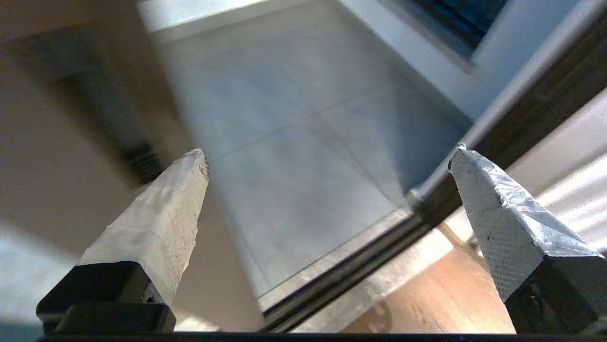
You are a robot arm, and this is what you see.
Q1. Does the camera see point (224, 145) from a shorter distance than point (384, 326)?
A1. No

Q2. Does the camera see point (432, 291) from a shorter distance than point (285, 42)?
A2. Yes

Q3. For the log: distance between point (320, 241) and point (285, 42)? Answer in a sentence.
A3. The distance is about 43.7 inches.

